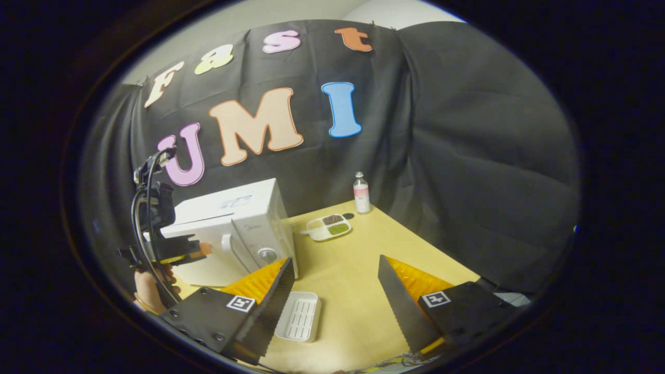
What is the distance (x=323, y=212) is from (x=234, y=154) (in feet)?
1.624

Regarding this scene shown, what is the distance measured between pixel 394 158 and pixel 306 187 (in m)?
0.491

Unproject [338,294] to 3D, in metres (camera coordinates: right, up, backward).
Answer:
(0.016, -0.282, -0.333)

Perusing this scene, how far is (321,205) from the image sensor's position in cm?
79.4

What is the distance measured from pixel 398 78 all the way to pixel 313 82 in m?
0.472

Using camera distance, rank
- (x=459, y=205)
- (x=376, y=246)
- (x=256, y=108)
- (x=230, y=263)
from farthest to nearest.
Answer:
(x=459, y=205) → (x=256, y=108) → (x=376, y=246) → (x=230, y=263)

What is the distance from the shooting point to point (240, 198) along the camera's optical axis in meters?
0.402

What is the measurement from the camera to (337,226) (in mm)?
612

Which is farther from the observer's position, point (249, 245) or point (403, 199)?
point (403, 199)

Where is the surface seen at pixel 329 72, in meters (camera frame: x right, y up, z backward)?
(-0.015, 0.607, -0.561)

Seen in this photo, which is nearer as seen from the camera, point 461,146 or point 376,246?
point 376,246

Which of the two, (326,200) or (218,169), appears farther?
(326,200)

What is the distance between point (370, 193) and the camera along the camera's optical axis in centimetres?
84.5

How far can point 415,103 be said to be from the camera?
702 mm

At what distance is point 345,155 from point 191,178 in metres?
0.744

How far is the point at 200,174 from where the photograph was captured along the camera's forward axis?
576 mm

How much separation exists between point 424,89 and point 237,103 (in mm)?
901

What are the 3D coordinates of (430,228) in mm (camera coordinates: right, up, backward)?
(626, -260, -907)

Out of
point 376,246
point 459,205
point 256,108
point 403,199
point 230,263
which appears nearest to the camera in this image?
point 230,263

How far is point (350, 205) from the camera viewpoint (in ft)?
2.571

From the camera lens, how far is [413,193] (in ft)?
3.034

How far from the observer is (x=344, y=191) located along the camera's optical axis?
80.2 centimetres

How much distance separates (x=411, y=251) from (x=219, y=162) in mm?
810
